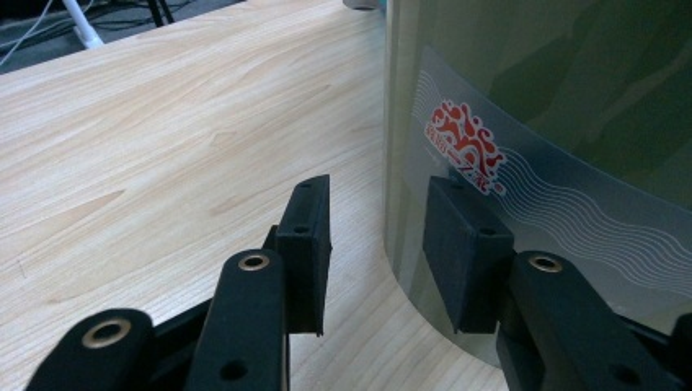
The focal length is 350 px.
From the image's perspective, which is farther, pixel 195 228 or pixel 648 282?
pixel 195 228

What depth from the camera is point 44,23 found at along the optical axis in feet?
4.992

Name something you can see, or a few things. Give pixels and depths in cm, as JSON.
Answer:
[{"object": "bin wall", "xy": [572, 123], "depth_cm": 8.4}]

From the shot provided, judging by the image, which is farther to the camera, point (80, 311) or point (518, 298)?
point (80, 311)

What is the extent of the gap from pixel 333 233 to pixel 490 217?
136mm

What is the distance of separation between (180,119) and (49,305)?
14.9 centimetres

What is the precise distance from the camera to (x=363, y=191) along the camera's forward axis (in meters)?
0.230

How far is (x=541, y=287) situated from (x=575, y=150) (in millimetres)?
38

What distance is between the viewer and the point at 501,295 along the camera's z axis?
0.078m

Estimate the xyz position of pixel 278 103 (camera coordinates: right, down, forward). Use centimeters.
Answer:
(-5.3, -7.4, 28.6)

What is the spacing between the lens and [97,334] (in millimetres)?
55

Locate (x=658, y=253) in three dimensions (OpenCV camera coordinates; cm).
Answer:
(7.0, 1.3, 7.8)

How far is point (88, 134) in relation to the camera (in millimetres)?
259

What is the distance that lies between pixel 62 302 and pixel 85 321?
16.5 centimetres

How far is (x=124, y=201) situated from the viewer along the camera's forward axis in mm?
221

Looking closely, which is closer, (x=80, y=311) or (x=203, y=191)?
(x=80, y=311)

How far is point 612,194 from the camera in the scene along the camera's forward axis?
0.075 m

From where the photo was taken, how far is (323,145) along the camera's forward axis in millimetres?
256
